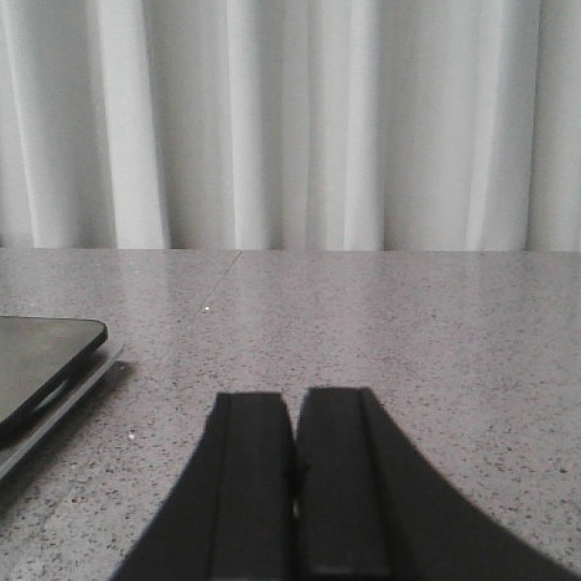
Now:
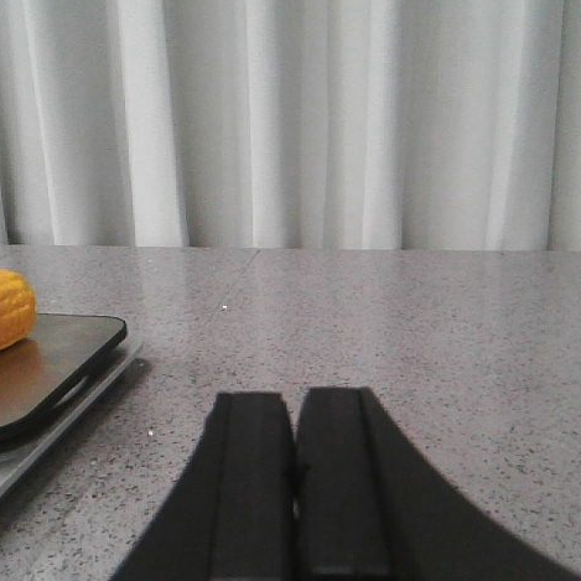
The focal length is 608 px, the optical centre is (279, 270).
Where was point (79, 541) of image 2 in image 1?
[59, 547]
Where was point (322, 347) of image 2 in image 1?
[304, 348]
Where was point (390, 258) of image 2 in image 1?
[372, 259]
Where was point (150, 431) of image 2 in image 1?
[131, 435]
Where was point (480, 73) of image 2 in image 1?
[459, 75]
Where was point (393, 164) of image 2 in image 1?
[374, 165]
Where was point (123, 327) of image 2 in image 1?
[103, 330]
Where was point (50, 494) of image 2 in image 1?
[29, 500]
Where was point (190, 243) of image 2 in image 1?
[172, 245]
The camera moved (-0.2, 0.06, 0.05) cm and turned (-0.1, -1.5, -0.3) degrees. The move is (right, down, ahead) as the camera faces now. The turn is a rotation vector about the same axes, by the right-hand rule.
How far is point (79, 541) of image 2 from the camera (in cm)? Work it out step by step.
Match in image 1: (59, 547)
Lens distortion: small
Corrected for the turn = (59, 547) rotated by (0.1, 1.5, 0.3) degrees = (76, 542)
Shift in x = 76 - 79 = -3 px, too small to triangulate
Depth by eye ~ 26.7 cm
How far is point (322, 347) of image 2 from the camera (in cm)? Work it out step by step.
Match in image 1: (304, 348)
Lens distortion: small
Corrected for the turn = (304, 348) rotated by (0.1, 1.5, 0.3) degrees = (320, 347)
Shift in x = 320 - 322 = -2 px, too small to triangulate
Depth by eye ~ 45.1 cm
